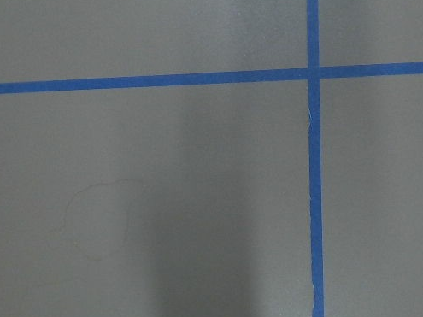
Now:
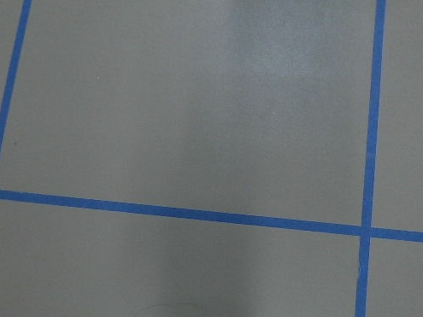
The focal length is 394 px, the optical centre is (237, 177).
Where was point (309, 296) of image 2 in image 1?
[257, 153]
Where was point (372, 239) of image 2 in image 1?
[320, 81]
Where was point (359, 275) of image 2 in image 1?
[310, 123]
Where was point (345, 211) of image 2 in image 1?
[288, 54]
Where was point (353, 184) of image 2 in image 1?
[294, 21]
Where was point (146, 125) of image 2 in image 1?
out of view
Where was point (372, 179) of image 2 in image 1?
[315, 13]
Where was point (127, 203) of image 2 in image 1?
[48, 81]
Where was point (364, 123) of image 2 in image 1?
out of view
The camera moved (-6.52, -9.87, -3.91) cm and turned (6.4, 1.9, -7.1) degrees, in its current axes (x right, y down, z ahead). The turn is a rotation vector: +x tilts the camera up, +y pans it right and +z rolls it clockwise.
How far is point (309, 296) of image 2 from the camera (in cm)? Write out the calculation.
Same point in image 1: (257, 153)
Lens distortion: small
Corrected for the turn = (257, 153) rotated by (-6.4, -1.9, 7.1) degrees = (244, 199)
Shift in y = 199 - 296 = -97 px
Pixels from centre = 199 - 177 = 22 px
Depth = (focal length * move down - pixels from centre * move ahead) / shift = (394 * (-9.87) - 22 * (-3.91)) / (-97) = (-3888.78 - (-86.02)) / (-97) = -3802.76 / (-97) = 39.2 cm
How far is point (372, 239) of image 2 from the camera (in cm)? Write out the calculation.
Same point in image 1: (320, 81)
Lens distortion: small
Corrected for the turn = (320, 81) rotated by (-6.4, -1.9, 7.1) degrees = (313, 137)
Shift in y = 137 - 239 = -102 px
Pixels from centre = 137 - 177 = -40 px
Depth = (focal length * move down - pixels from centre * move ahead) / shift = (394 * (-9.87) - (-40) * (-3.91)) / (-102) = (-3888.78 - 156.4) / (-102) = -4045.18 / (-102) = 39.7 cm
